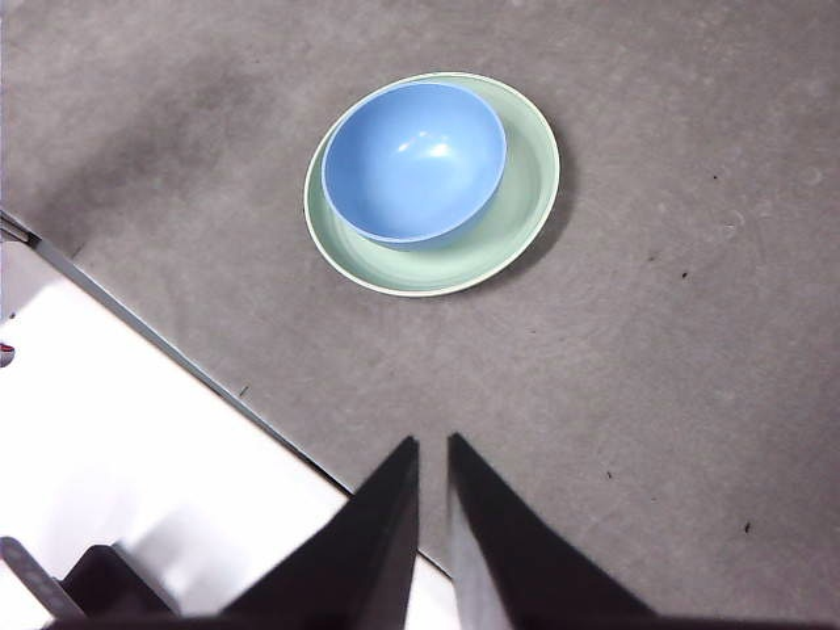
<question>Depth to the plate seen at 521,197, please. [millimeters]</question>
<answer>Somewhere near 449 millimeters.</answer>
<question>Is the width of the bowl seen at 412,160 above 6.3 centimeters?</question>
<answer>Yes</answer>
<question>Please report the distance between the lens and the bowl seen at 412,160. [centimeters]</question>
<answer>The depth is 47.2 centimeters.</answer>
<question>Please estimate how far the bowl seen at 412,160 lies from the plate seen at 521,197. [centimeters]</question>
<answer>My estimate is 9.3 centimeters.</answer>
